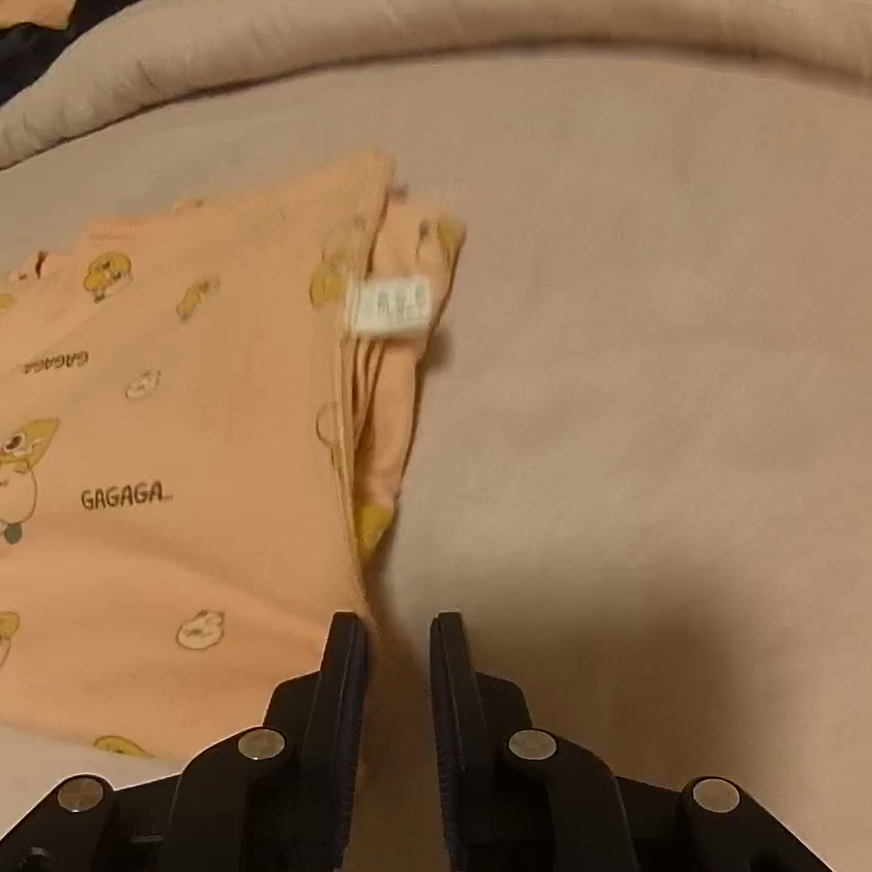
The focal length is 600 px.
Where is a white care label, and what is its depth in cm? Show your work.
Location: (385, 305)
Opposite edges: (348, 310), (433, 303)
Size in pixels = √((433 − 348)² + (310 − 303)²) = 85 px
True size ≈ 2.4 cm
Distance = focal length × true size ÷ size in pixels = 600 × 2.4 ÷ 85 = 16.9 cm
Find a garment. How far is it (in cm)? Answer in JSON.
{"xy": [98, 498], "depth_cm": 16.0}
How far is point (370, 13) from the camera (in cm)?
29.2
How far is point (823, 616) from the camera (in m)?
0.112
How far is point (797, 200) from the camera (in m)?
0.185
